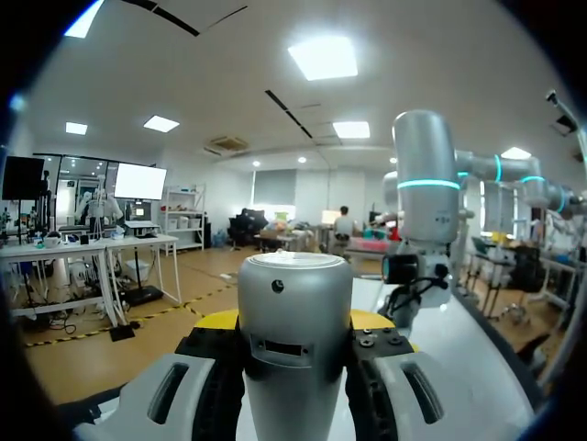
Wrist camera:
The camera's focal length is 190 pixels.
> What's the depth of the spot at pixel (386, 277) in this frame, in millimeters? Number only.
245
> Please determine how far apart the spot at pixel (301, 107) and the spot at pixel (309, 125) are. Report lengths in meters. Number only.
0.625
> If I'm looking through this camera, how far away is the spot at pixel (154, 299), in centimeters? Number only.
164.8
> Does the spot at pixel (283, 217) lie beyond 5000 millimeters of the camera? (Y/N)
N
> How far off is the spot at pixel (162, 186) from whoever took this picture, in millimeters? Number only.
1772
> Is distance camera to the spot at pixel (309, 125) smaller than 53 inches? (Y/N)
N
